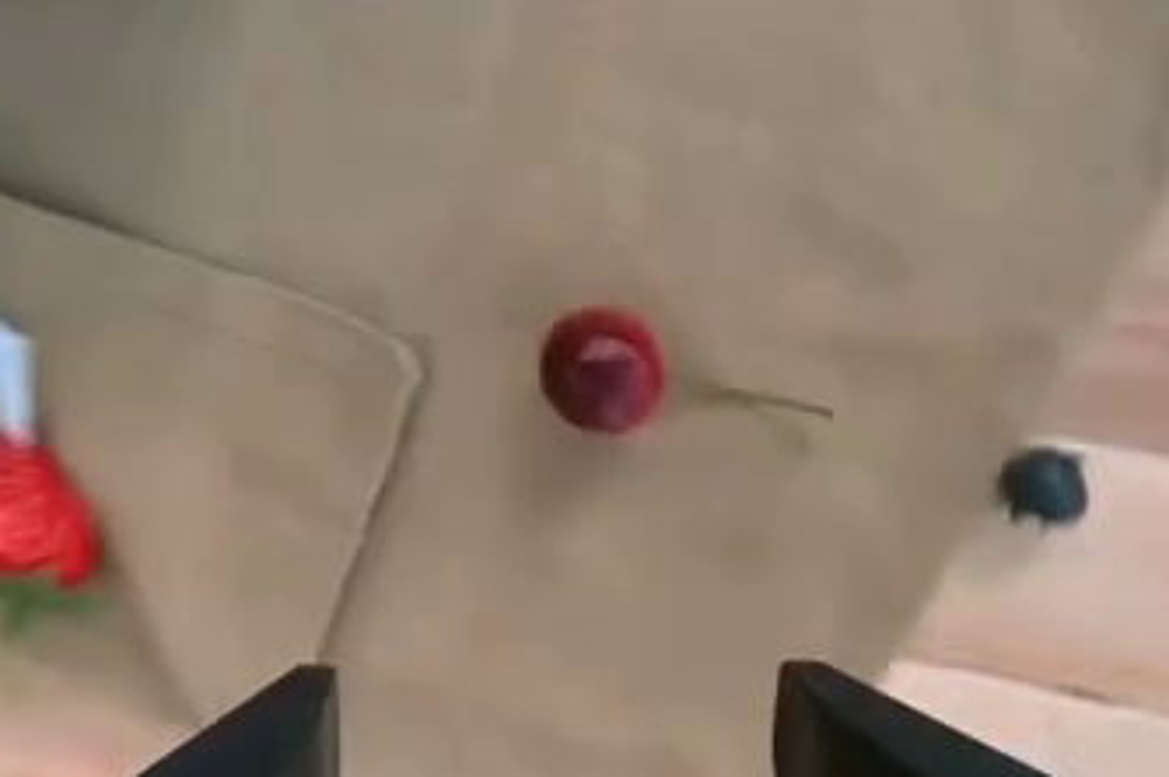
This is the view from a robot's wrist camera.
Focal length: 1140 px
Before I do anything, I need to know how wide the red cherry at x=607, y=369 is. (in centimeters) Maybe 2.3cm.
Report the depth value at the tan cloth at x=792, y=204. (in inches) 8.2in or so.
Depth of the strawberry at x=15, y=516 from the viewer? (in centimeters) Roughly 22.6cm from the viewpoint.
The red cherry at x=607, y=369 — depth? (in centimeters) It's roughly 20.8cm from the lens.
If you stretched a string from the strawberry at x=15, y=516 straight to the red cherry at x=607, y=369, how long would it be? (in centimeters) Looks like 12.0cm.
